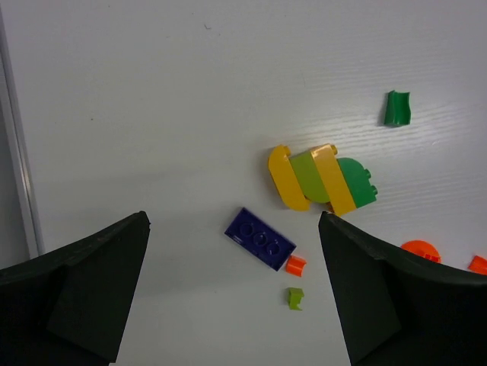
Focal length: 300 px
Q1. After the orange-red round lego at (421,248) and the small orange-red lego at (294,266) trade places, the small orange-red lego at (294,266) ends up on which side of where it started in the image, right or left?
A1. right

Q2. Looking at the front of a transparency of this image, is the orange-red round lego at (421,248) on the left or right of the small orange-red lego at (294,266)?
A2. right

